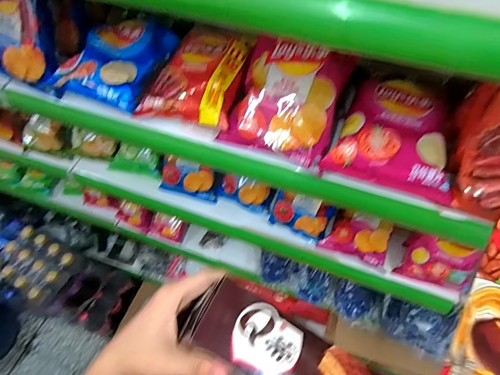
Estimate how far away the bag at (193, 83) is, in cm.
51.4
